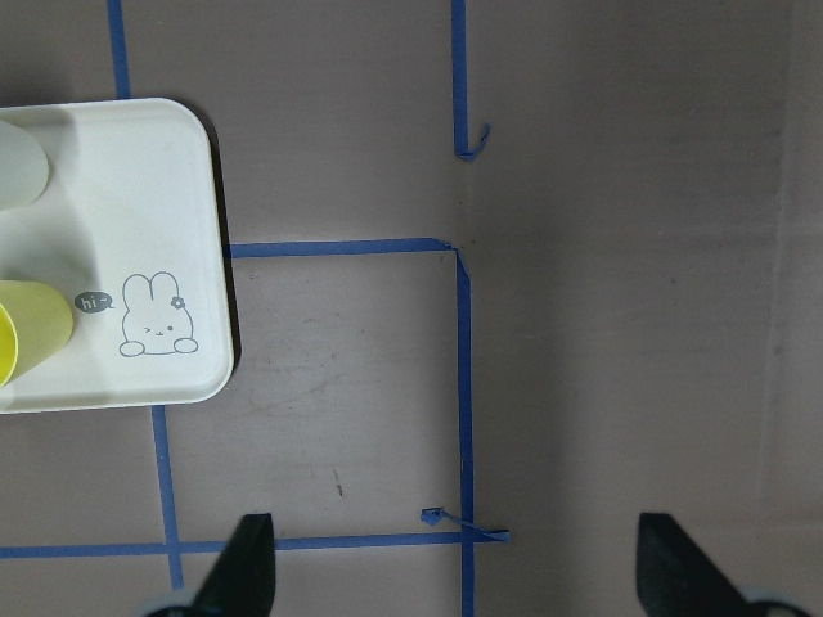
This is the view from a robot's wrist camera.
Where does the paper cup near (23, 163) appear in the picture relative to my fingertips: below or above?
above
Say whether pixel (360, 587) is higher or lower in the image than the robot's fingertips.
lower
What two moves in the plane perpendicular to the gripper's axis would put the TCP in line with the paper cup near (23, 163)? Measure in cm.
left by 27.7, then up by 12.9
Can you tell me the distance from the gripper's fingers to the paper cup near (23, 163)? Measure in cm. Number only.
39.7
